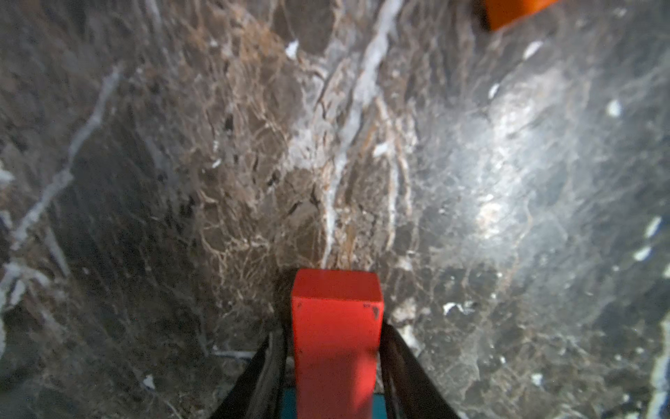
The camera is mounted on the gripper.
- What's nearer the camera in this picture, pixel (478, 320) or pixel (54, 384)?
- pixel (478, 320)
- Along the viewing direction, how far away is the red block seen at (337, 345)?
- 79 millimeters
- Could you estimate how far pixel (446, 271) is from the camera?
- 85 millimeters
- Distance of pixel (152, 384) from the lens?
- 114 millimeters
